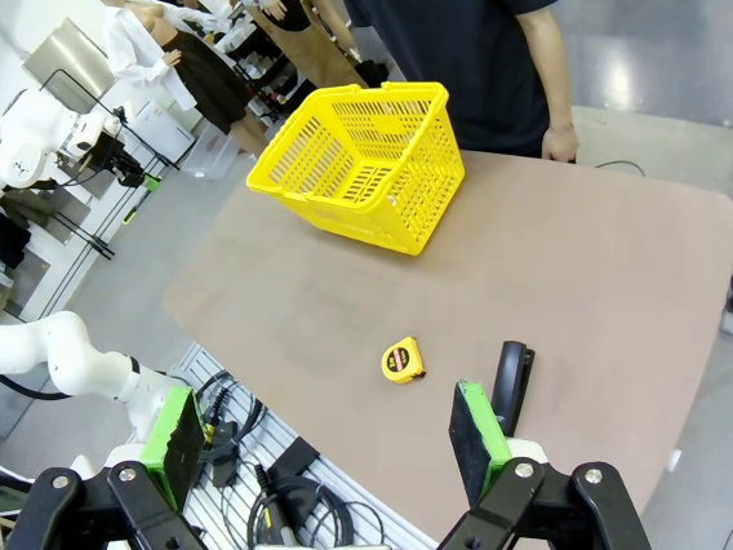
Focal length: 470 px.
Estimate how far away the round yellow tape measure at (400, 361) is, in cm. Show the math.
True size ≈ 5.9 cm
Edge pixels: (382, 366), (420, 356)
Size in pixels = √((420 − 382)² + (366 − 356)²) = 39 px
Distance from the camera = focal length × true size / size in pixels = 470 × 5.9 / 39 = 71.1 cm
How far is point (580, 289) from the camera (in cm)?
57.5
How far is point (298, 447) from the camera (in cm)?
86.5
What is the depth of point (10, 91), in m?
3.485
